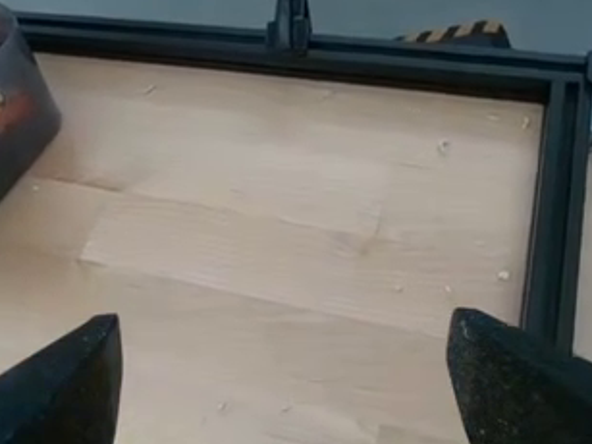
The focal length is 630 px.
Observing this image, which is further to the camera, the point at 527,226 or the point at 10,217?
the point at 10,217

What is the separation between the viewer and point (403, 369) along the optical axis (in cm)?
30.3

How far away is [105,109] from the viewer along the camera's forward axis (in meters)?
0.409

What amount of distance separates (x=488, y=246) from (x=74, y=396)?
0.281 m

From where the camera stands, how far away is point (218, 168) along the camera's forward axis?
374 mm

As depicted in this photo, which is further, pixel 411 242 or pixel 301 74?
pixel 301 74

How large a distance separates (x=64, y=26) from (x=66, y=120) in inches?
2.97

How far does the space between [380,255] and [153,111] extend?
0.581 feet

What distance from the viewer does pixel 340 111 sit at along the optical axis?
0.385m

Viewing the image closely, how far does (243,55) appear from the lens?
401 millimetres

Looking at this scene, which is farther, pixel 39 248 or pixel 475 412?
pixel 39 248

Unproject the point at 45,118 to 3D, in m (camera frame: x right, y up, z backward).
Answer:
(-0.160, 0.066, -0.387)

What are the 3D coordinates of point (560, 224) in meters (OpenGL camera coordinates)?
(0.125, -0.002, -0.314)

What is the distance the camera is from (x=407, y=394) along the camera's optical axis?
29.7 centimetres

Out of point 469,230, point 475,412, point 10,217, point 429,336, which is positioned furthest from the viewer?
point 10,217

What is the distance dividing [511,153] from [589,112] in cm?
4.1

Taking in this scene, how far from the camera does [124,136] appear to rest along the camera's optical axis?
1.296 feet

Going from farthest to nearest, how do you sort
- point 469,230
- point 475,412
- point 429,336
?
point 469,230 > point 429,336 > point 475,412

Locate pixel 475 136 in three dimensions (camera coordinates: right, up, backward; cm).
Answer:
(9.9, 4.8, -36.5)

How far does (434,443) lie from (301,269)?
0.350ft

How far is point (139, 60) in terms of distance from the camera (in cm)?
42.6

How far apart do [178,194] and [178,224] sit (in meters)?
0.021

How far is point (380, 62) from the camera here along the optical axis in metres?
0.381
